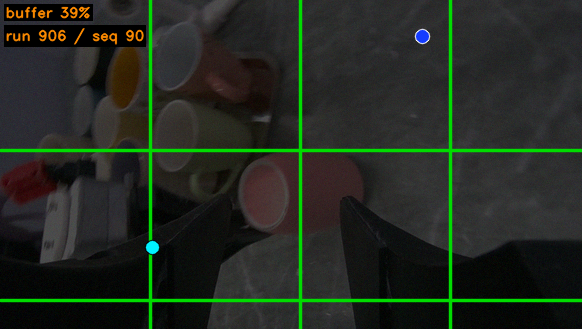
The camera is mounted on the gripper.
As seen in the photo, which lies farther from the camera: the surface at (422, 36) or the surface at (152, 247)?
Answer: The surface at (422, 36).
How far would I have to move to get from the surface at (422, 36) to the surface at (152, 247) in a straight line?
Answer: Around 302mm.
